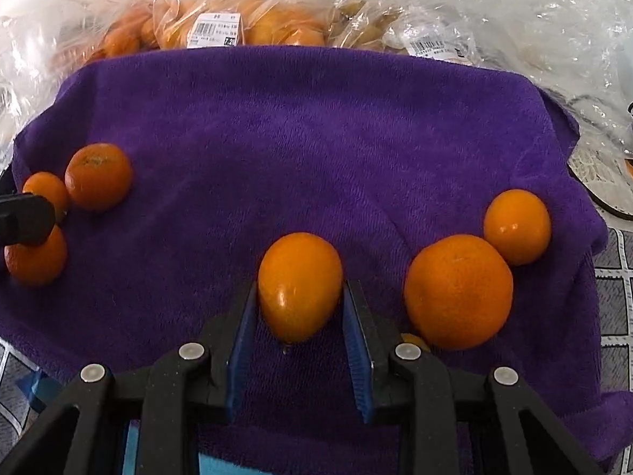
Toward the smooth orange fruit at pixel [299, 280], does the purple towel at pixel [293, 136] need to move up or down in the image?
a. down
b. up
Answer: a. down
To be at the purple towel at pixel [293, 136], must the smooth orange fruit at pixel [299, 280] go farther from the camera or closer to it?
a. closer
b. farther
Answer: b. farther
Is the smooth orange fruit at pixel [299, 280] narrow enough for the jaws at an opening of 12 mm?
a. Yes
b. No
Answer: b. No
